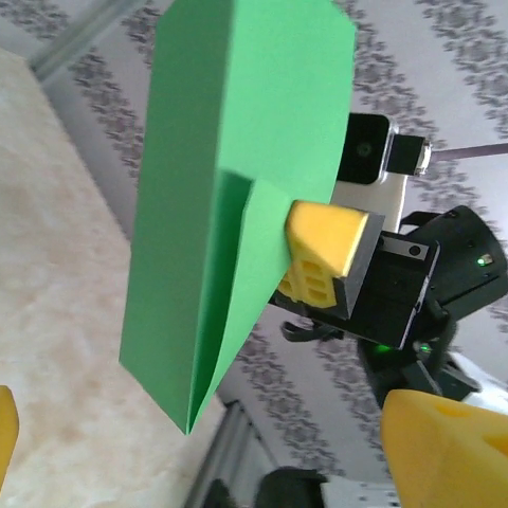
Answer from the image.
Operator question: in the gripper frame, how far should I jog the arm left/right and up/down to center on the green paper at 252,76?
1.9 centimeters right, then 6.5 centimeters up
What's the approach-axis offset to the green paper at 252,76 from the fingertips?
about 9.4 centimeters
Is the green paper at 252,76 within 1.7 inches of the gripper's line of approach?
no
